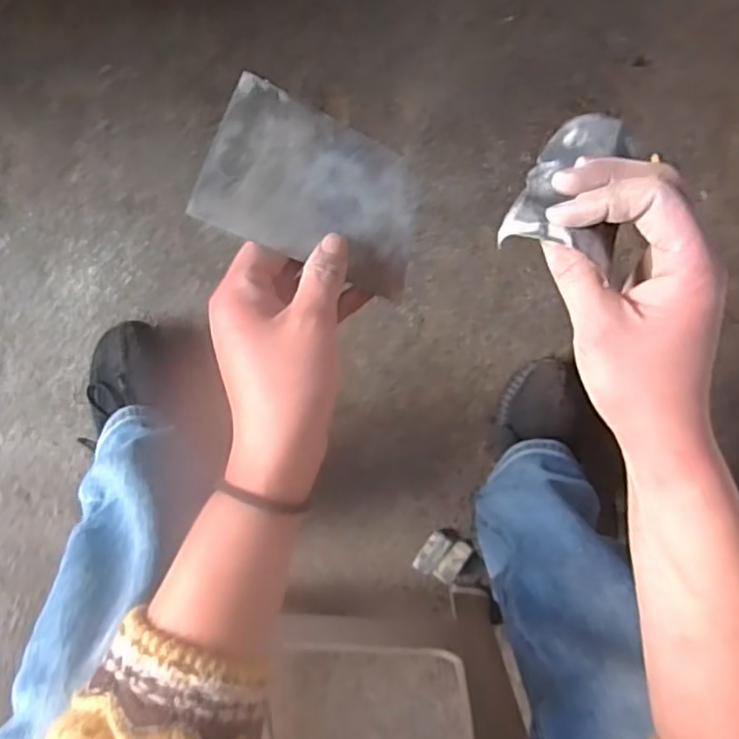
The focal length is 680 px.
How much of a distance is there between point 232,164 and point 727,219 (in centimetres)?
70.7

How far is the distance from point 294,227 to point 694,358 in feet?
0.645

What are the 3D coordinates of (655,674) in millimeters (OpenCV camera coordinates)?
(142, 151, 363)

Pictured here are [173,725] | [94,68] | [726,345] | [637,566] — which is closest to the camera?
[173,725]

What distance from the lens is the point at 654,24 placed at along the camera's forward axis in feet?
2.552

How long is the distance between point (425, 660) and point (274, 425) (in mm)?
670

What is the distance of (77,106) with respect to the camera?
71.6cm

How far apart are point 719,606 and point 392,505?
54.7cm

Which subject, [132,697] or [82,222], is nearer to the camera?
[132,697]

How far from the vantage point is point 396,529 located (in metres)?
0.861

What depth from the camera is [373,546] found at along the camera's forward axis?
0.862m

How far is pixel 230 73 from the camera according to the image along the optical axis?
0.714 m

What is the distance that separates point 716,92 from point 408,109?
37.4 cm

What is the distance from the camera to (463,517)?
0.873 m

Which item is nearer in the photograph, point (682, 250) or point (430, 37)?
point (682, 250)

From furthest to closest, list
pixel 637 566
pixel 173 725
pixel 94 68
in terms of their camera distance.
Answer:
pixel 94 68, pixel 637 566, pixel 173 725

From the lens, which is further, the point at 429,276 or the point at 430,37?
the point at 429,276

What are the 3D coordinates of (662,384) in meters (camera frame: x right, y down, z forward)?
(0.129, 0.005, 0.308)

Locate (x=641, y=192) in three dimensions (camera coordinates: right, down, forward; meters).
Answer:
(0.117, -0.078, 0.294)

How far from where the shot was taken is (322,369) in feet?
1.028

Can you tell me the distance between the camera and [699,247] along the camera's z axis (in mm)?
293

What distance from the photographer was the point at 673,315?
300mm

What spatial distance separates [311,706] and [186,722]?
687 mm
